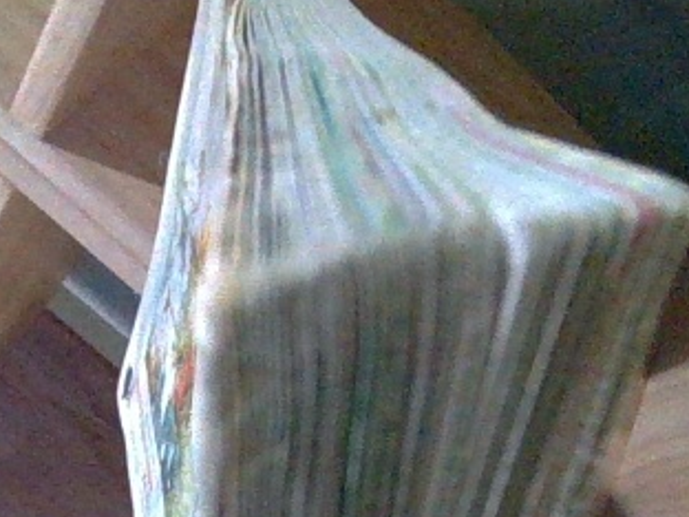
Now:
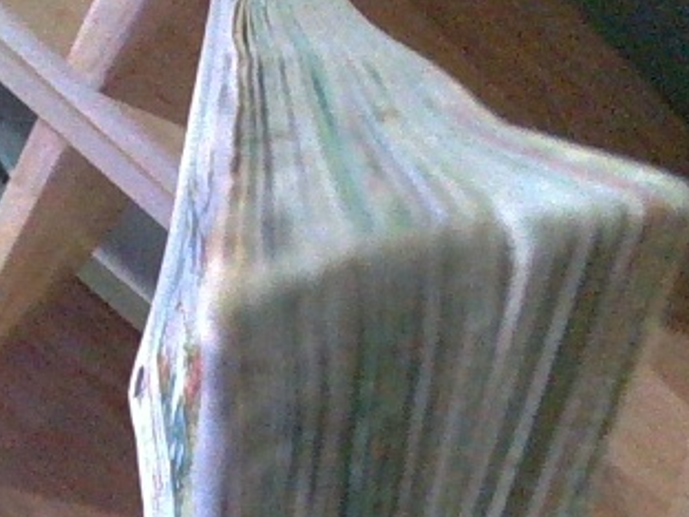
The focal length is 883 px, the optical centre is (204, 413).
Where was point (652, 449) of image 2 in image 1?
hidden
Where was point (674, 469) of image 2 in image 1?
[604, 495]
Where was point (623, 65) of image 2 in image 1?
[558, 106]
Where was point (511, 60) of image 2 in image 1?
hidden
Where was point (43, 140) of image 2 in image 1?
out of view
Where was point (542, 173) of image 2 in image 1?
on the gripper
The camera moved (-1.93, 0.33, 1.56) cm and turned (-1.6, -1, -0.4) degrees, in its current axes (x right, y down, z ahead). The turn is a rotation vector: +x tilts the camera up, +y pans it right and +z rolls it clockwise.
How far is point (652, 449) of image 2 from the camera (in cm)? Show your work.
Same point in image 1: hidden, so can't triangulate
Estimated depth ≈ 43.5 cm
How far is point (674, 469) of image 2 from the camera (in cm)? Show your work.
Same point in image 1: (604, 495)
Lens distortion: small
Without the rotation = (604, 495) rotated by (1.6, 1, 0.4) degrees = (621, 474)
Disparity in x = 621 - 674 = -53 px
Pixels from centre = 621 - 204 = 417 px
Depth = (focal length * move right - pixels from centre * move ahead) / disparity = (883 * (-1.93) - 417 * 1.56) / (-53) = (-1704.19 - 650.52) / (-53) = -2354.71 / (-53) = 44.4 cm
